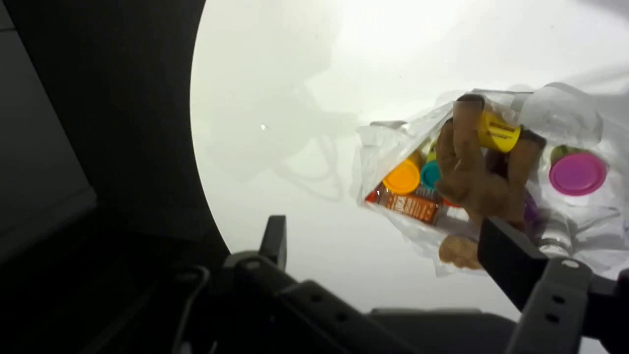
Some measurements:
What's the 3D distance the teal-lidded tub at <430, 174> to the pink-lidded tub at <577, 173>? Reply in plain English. A straight line from the teal-lidded tub at <430, 174> to the pink-lidded tub at <577, 173> would be 15.5 centimeters long.
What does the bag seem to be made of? The bag seems to be made of thin, see-through plastic.
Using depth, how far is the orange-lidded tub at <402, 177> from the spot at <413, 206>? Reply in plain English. Measured point to point, the orange-lidded tub at <402, 177> and the spot at <413, 206> are 5.0 centimeters apart.
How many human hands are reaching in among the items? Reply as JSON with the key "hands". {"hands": 1}
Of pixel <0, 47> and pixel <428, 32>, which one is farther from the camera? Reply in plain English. Comparing pixel <0, 47> and pixel <428, 32>, the more distant object is pixel <0, 47>.
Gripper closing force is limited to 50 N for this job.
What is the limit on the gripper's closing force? The gripper's closing force is limited to 50 N.
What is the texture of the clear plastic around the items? Crinkled and wrinkled
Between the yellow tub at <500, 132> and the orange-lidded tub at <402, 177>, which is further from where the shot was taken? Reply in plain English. For the orange-lidded tub at <402, 177> versus the yellow tub at <500, 132>, the deeper object is the orange-lidded tub.
